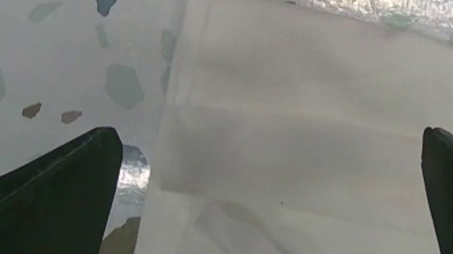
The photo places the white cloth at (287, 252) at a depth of 22.2 cm.
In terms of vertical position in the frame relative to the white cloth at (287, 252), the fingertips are further up.
